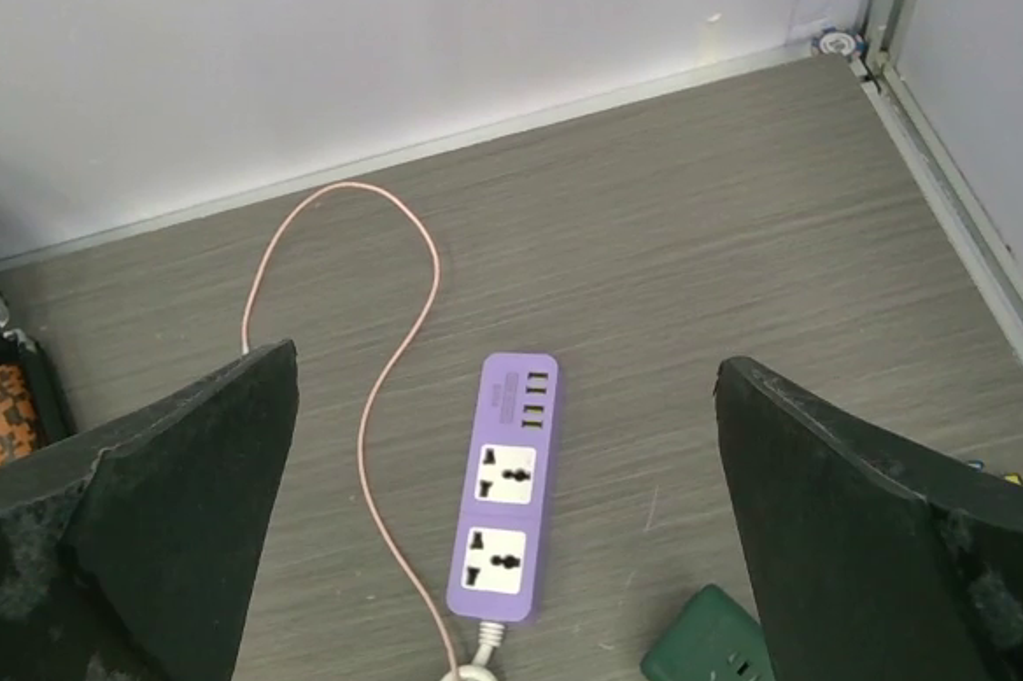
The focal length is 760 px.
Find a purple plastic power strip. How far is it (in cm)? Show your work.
Pixel: (515, 422)
Opposite edges: (488, 621), (526, 354)
Size in pixels = √((526 − 488)² + (621 − 354)²) = 270 px
Actual size ≈ 15.7 cm
Depth = focal length × actual size ÷ size in pixels = 760 × 15.7 ÷ 270 = 44.2 cm
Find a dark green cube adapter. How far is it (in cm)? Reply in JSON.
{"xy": [706, 664], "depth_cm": 35.7}
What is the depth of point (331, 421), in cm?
52.0
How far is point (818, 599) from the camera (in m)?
0.098
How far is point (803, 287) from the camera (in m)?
0.504
